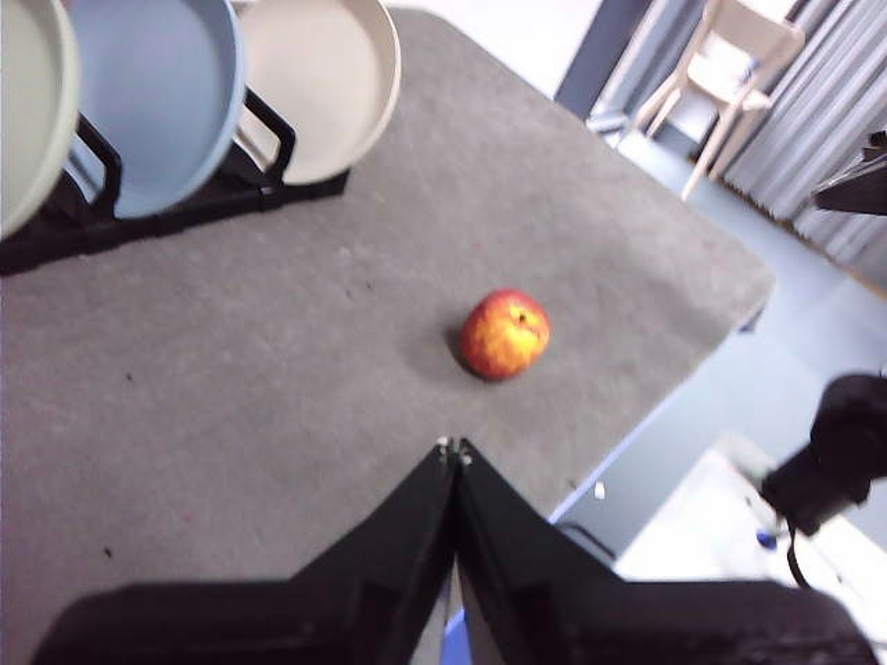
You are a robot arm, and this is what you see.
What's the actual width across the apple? about 8.1 cm
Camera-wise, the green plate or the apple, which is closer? the green plate
